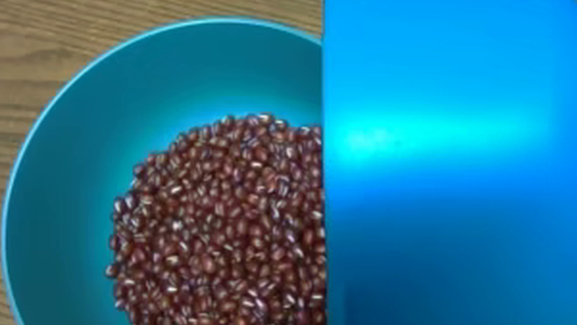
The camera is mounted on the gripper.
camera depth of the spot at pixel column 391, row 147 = 8.3 centimeters
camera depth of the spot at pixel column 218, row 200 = 29.2 centimeters
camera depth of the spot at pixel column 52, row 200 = 27.4 centimeters
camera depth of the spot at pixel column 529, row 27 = 9.2 centimeters
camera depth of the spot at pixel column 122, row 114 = 29.1 centimeters
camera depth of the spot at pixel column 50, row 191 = 27.3 centimeters
